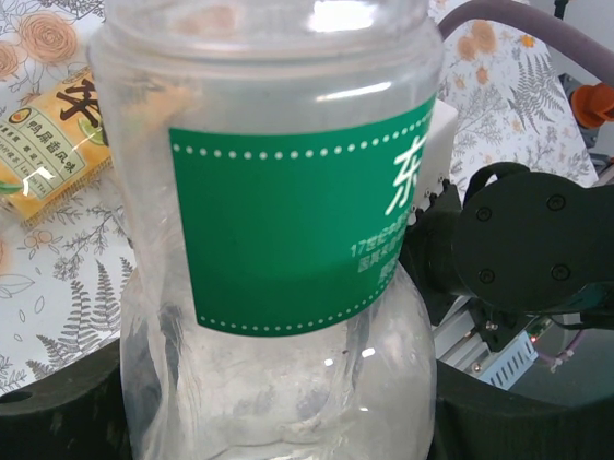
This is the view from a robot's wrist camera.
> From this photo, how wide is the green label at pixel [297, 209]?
about 41 millimeters
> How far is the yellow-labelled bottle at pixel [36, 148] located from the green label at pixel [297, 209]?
about 249 millimeters
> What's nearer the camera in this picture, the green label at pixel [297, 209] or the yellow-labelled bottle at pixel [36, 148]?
the green label
